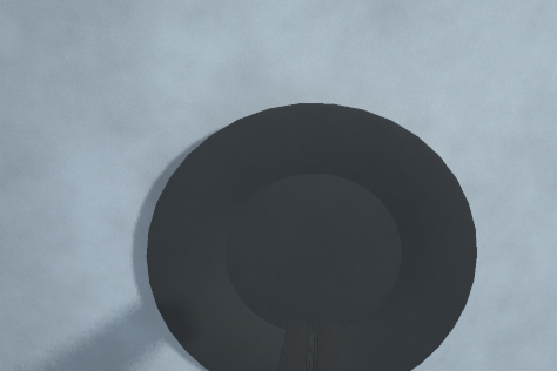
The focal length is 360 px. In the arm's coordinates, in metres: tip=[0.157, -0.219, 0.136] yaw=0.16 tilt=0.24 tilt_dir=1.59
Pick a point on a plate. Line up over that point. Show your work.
Plate: at (311, 244)
Going straight down, the gripper lands at: (311, 234)
Error right in the image: about 0.000 m
Error up in the image: about -0.006 m
Image right, in the arm's axes = (cos(yaw), sin(yaw)) = (cos(0.16), sin(0.16)) = (0.987, 0.159)
Image up, in the arm's axes = (-sin(yaw), cos(yaw)) = (-0.159, 0.987)
Move = error right * image right + error up * image up = 0.000 * (0.987, 0.159) + (-0.006) * (-0.159, 0.987) = (0.001, -0.006) m
Target = tip + move = (0.157, -0.219) + (0.001, -0.006) = (0.158, -0.225) m
Length of the move = sqrt(0.001^2 + (-0.006)^2) = 0.006 m
Lined up to begin with (within 0.02 m)? 0.006 < 0.02, so yes
